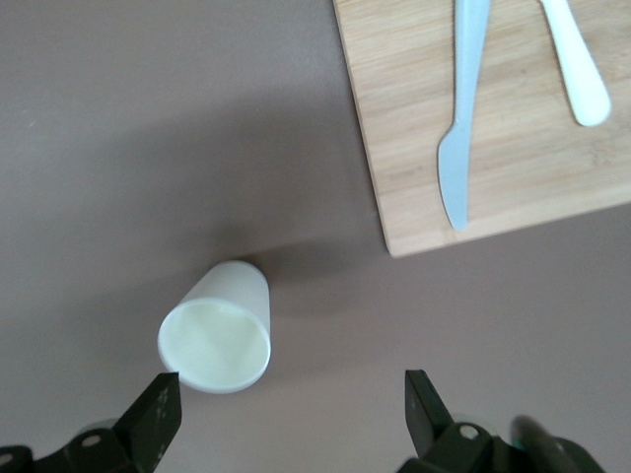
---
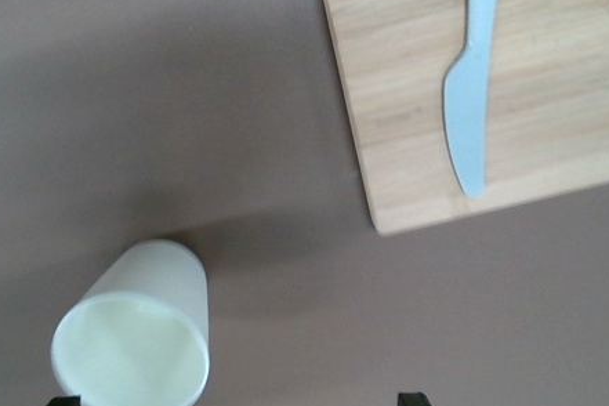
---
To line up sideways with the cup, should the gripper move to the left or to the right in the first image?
left
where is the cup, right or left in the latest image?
left
